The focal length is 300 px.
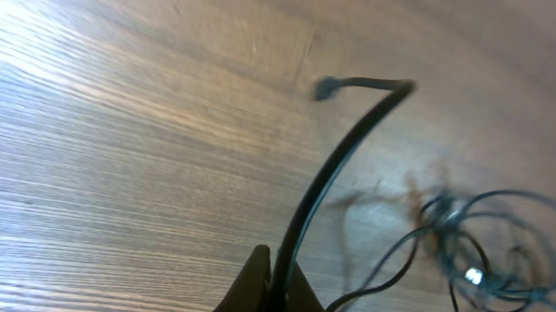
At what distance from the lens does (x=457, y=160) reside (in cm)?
28.9

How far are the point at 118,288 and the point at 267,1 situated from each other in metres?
0.222

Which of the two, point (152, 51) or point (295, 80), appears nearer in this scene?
point (152, 51)

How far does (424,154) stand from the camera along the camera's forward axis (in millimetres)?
274

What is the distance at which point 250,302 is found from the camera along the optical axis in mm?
60

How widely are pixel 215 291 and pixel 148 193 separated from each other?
0.091 m

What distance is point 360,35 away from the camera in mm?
233

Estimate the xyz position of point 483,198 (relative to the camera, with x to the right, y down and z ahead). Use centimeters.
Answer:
(21.1, 4.4, 31.0)

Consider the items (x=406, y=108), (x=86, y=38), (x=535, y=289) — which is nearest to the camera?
(x=86, y=38)

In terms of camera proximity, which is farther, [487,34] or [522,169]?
[522,169]

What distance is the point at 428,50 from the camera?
25.6cm

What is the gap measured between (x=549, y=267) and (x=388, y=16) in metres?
0.371

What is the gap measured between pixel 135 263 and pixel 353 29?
0.232m

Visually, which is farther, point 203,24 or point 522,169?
point 522,169

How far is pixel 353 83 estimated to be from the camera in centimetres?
23.8

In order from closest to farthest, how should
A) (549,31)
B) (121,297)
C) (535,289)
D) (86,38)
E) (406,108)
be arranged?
(86,38), (121,297), (406,108), (549,31), (535,289)

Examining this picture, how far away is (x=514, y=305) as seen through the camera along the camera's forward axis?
0.360 metres

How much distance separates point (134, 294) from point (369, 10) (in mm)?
271

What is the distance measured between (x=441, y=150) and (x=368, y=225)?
0.326 feet

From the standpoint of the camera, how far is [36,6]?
16.5 cm

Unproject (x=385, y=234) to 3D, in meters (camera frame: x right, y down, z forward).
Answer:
(0.098, 0.071, 0.275)

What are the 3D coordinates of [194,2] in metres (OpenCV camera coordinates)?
(-0.053, -0.098, 0.191)

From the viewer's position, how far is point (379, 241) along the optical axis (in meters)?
0.274
